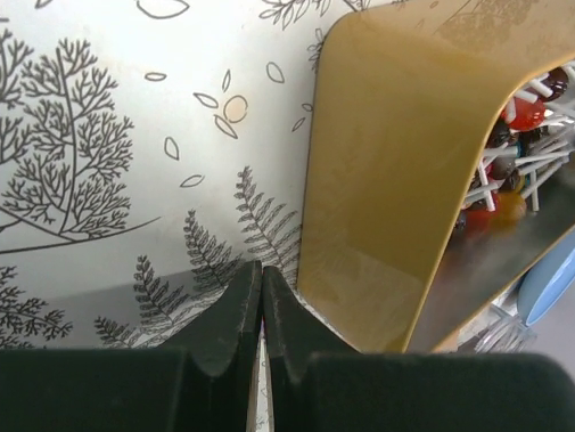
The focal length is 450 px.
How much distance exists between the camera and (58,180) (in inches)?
3.57

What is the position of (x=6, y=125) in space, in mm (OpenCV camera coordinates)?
(-51, -16, 79)

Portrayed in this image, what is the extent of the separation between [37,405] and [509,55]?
105 millimetres

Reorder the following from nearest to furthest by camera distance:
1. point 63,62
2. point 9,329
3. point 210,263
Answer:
point 63,62 < point 9,329 < point 210,263

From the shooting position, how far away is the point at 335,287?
0.159 meters

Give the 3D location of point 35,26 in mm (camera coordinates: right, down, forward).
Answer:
(-43, -32, 74)

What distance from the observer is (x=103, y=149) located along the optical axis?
9.4 centimetres

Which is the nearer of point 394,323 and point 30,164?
point 30,164

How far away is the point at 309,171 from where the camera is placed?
14.4 centimetres

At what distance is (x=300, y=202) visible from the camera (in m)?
0.152

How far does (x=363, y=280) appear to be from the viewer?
14.3 cm

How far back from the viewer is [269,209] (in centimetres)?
14.3

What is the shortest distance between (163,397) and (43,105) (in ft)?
0.232

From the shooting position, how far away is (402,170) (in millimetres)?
111

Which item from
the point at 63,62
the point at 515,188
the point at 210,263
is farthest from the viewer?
the point at 515,188

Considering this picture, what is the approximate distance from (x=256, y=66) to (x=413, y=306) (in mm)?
78

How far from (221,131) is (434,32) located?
57mm

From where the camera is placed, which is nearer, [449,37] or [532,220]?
[449,37]

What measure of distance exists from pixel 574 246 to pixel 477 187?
1.116ft

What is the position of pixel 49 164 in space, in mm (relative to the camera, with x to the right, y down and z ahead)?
(-48, -10, 88)

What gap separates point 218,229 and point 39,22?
0.237 ft

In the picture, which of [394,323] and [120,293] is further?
[394,323]

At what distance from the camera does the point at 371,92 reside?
0.110m
